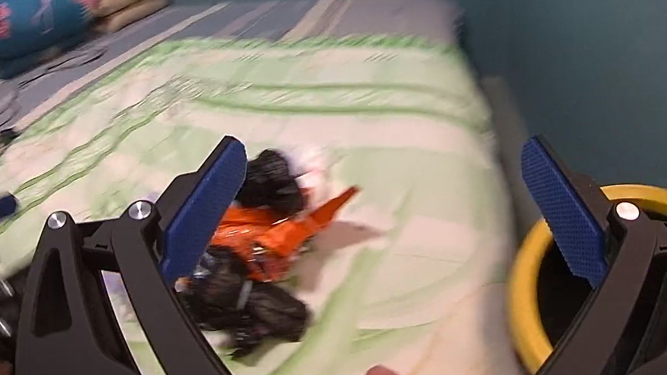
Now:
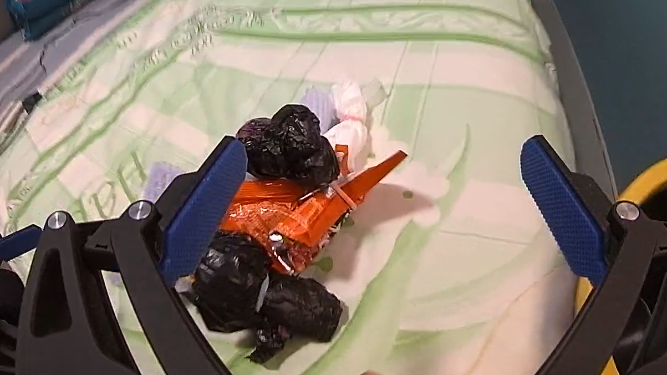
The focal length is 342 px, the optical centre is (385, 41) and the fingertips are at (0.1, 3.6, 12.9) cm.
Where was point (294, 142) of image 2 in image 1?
[272, 175]
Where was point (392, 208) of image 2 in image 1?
[348, 238]
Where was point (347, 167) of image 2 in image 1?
[313, 203]
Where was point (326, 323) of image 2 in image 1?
[297, 323]
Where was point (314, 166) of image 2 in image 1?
[289, 194]
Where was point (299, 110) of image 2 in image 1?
[275, 153]
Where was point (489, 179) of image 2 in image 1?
[431, 215]
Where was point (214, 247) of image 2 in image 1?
[208, 252]
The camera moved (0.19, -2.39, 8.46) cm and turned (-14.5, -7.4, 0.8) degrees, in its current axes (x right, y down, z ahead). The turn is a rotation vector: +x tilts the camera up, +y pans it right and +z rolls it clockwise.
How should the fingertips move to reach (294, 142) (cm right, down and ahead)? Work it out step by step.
Match in image 1: (272, 175)
Lens distortion: too large to triangulate
Depth ≈ 22.0 cm
Right of the camera ≈ -6.2 cm
Down from the camera ≈ 6.9 cm
Offset = (right, down, depth) - fingertips = (-6.2, 6.9, 22.0) - (0.1, 3.6, 12.9) = (-6.3, 3.3, 9.1) cm
Is that point where the fingertips would close? no
